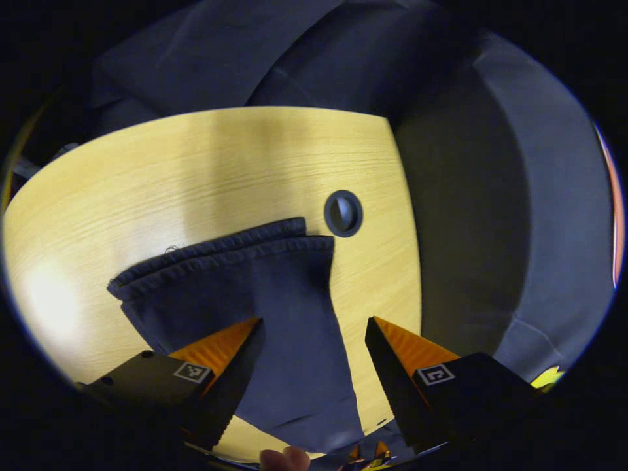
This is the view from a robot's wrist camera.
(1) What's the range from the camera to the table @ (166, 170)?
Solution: 0.166 m
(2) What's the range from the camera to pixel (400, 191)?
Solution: 0.354 m
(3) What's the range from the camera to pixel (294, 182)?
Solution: 0.247 m
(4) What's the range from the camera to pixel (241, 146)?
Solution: 0.209 m
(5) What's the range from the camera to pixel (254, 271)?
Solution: 0.215 m
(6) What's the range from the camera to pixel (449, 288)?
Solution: 0.300 m
